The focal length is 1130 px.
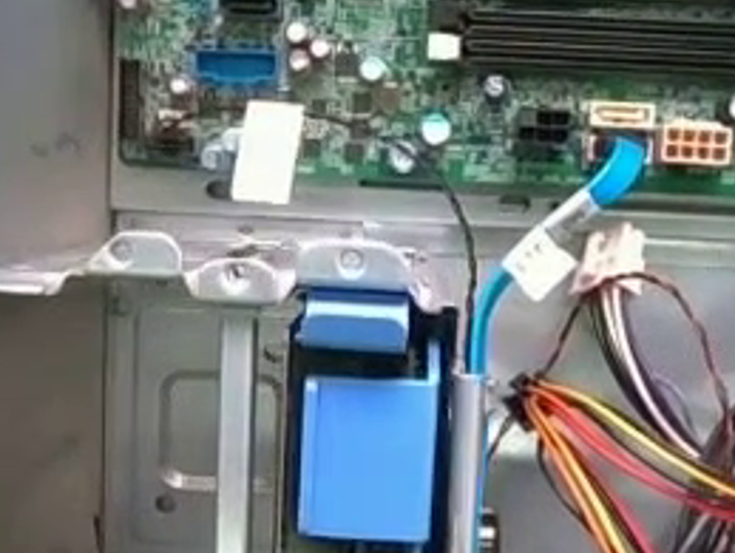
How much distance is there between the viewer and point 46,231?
28.1 centimetres

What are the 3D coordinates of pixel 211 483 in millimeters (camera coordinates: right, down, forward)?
(-48, 63, 344)

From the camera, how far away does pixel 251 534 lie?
189mm

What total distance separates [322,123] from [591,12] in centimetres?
8.1

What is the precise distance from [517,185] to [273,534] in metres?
0.162

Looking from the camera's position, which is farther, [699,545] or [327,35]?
[327,35]

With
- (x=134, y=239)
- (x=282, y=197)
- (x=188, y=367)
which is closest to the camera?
(x=134, y=239)

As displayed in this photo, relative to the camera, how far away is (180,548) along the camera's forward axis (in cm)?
34.6

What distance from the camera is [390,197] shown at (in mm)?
329

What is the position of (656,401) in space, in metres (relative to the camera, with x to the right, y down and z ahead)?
(0.078, 0.034, 0.299)

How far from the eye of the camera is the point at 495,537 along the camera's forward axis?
1.032ft

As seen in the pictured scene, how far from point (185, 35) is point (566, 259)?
12.9cm

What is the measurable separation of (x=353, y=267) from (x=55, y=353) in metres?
0.139

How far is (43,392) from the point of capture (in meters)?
0.282

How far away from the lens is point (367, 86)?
1.042 ft

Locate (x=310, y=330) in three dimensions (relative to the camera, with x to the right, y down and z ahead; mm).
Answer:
(-9, 8, 175)

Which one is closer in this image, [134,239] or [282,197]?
[134,239]

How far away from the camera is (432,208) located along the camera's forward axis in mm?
328

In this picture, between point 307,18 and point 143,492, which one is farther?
point 143,492

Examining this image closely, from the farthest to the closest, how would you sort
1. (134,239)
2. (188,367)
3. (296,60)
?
(188,367) > (296,60) > (134,239)

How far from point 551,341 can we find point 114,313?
0.430 ft

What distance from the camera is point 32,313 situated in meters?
0.273

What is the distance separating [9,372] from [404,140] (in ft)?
0.411
